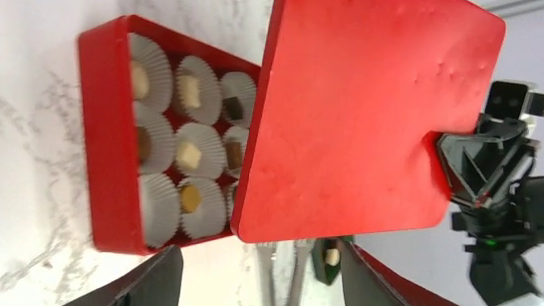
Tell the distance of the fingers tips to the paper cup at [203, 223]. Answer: Close to 29.9 cm.
